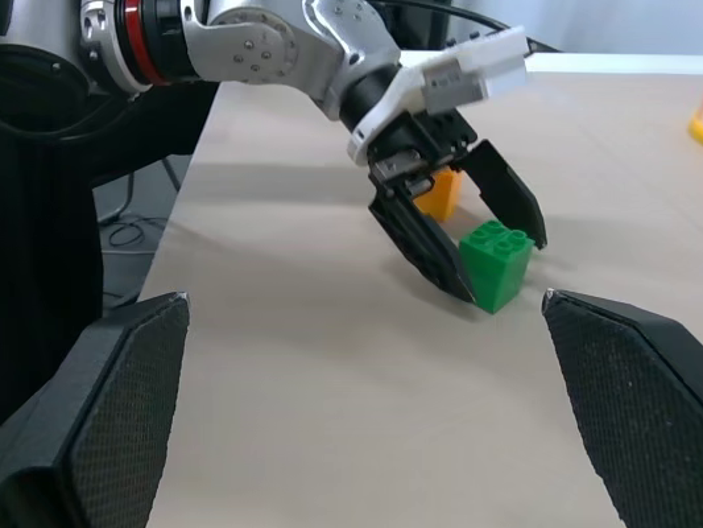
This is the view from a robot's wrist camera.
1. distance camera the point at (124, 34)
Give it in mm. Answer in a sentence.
It's roughly 287 mm from the lens.
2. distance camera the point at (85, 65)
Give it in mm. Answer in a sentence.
It's roughly 294 mm from the lens.
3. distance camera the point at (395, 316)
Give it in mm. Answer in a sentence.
It's roughly 286 mm from the lens.
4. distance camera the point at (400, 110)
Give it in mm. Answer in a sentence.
It's roughly 276 mm from the lens.
